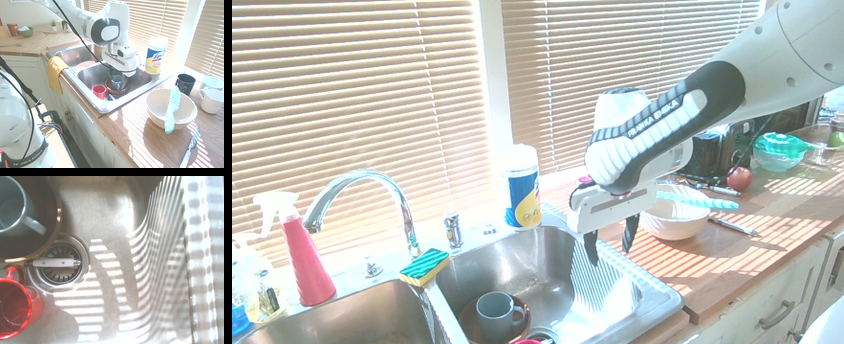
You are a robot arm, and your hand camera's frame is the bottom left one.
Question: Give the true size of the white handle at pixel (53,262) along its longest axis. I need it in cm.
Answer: about 8.7cm

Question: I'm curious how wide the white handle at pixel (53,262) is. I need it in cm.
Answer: about 1.6cm

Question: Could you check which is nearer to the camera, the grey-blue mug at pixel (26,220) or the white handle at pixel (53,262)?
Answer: the grey-blue mug

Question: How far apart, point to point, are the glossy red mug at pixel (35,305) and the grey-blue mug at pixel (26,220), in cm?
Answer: about 13.3cm

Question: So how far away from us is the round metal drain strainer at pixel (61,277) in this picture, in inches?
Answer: about 16.7in

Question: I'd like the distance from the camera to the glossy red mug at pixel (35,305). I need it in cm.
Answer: about 33.9cm

